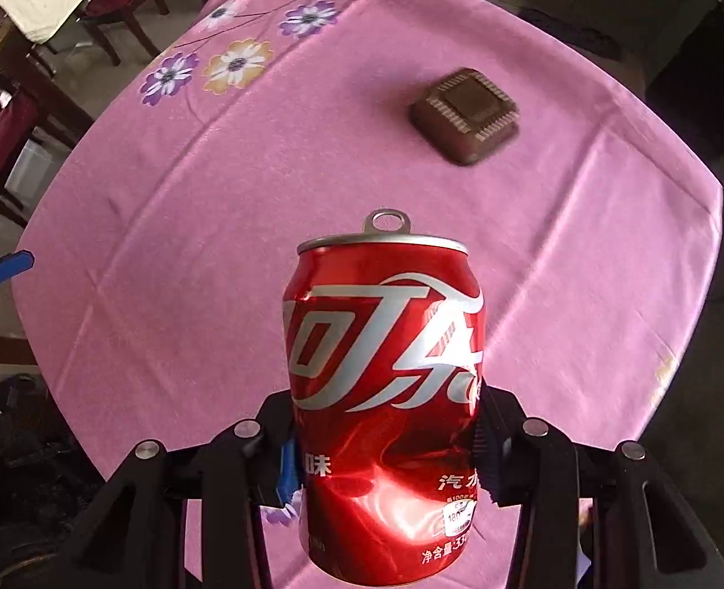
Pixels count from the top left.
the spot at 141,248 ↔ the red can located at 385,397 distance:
10 inches
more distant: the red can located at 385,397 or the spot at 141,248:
the spot at 141,248
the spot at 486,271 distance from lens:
9 inches
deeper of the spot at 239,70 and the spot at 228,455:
the spot at 239,70
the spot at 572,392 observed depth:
8 inches
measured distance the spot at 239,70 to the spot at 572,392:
16 inches
